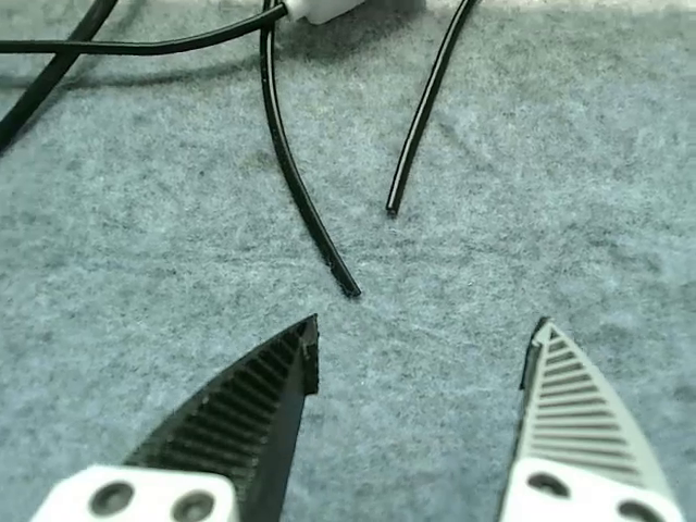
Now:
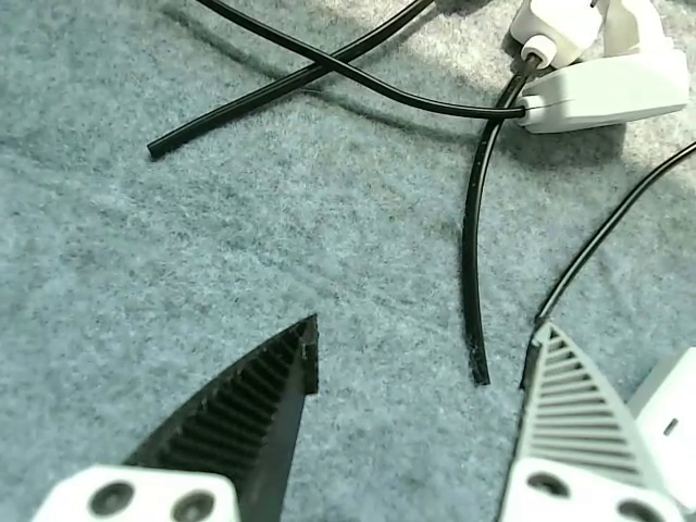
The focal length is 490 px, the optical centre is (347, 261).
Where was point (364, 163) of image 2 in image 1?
[154, 131]
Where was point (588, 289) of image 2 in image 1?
[438, 157]
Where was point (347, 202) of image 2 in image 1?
[150, 177]
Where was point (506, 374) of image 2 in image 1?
[377, 277]
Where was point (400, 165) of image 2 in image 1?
[193, 117]
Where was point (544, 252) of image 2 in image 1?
[376, 140]
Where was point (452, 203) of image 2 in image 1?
[260, 131]
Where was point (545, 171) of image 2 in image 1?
[348, 57]
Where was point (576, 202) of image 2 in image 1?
[393, 74]
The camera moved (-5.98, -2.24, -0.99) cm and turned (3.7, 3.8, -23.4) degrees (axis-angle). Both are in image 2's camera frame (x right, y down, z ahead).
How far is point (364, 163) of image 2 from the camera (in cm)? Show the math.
In image 1: (154, 131)
Lens distortion: small
Corrected for the turn = (154, 131) rotated by (-3.7, -3.8, 23.4) degrees = (183, 88)
Disparity in x = 183 - 364 = -181 px
Pixels from centre = 183 - 347 = -164 px
Depth = (focal length * move right - pixels from centre * move ahead) / disparity = (490 * (-5.98) - (-164) * (-0.99)) / (-181) = (-2930.2 - 162.36) / (-181) = -3092.56 / (-181) = 17.1 cm
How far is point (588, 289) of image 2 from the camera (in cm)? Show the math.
In image 1: (438, 157)
Lens distortion: small
Corrected for the turn = (438, 157) rotated by (-3.7, -3.8, 23.4) degrees = (432, 227)
Disparity in x = 432 - 588 = -156 px
Pixels from centre = 432 - 347 = 85 px
Depth = (focal length * move right - pixels from centre * move ahead) / disparity = (490 * (-5.98) - 85 * (-0.99)) / (-156) = (-2930.2 - (-84.15)) / (-156) = -2846.05 / (-156) = 18.2 cm
